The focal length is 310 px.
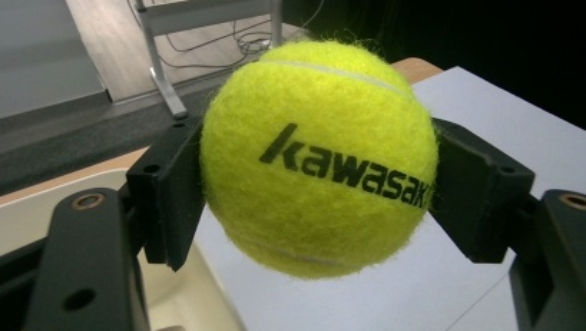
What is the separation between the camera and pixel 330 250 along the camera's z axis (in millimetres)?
83

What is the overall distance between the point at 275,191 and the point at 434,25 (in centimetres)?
157.8

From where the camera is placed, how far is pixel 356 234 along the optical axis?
0.081 metres

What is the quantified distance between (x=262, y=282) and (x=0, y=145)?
166.2 cm

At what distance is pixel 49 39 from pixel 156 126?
532 millimetres

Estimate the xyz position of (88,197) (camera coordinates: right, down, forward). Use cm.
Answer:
(-5.0, 0.8, 7.5)

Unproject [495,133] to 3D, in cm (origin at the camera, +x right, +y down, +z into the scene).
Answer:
(31.3, -4.9, 47.9)

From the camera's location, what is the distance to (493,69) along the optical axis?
1.225 metres

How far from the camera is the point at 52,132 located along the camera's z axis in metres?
1.433

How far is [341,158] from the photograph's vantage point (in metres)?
0.076

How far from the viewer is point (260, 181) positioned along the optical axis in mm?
81

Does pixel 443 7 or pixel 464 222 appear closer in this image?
pixel 464 222

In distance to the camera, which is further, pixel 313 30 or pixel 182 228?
pixel 313 30

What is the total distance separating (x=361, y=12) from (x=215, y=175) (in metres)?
1.801

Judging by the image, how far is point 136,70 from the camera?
1854 millimetres

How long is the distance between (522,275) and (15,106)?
1850 millimetres

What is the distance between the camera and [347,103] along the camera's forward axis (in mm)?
76

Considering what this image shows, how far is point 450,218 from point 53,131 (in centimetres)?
178.9

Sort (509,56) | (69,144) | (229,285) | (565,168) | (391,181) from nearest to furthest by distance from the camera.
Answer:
(391,181) → (229,285) → (565,168) → (509,56) → (69,144)

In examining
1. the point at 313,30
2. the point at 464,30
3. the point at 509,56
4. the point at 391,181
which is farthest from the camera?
the point at 313,30

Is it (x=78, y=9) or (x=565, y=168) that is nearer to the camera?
(x=565, y=168)

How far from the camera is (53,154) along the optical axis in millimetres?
1338

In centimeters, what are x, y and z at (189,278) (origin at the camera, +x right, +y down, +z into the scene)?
(-9.3, 10.2, 27.8)
